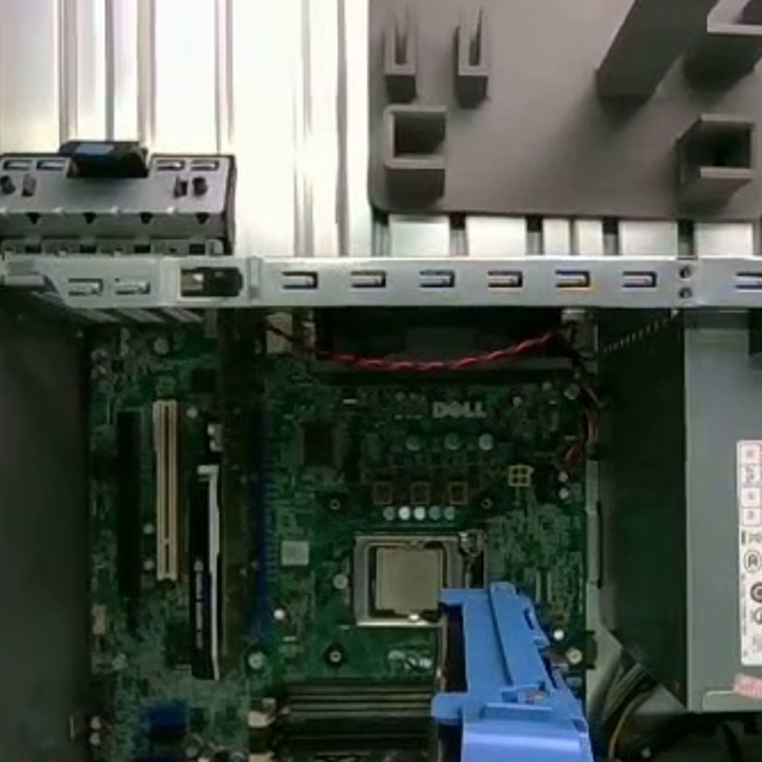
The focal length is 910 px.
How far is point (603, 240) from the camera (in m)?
0.471
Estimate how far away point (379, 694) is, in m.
0.439
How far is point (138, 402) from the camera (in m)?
0.439
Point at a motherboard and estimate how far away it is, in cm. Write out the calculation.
Location: (293, 493)
Opposite edges: (93, 579), (586, 575)
Span in pixels = √((586 - 93)² + (579 - 575)²) = 493 px
True span ≈ 24.1 cm
Distance from the camera = focal length × true span / span in pixels = 910 × 24.1 / 493 = 44.5 cm
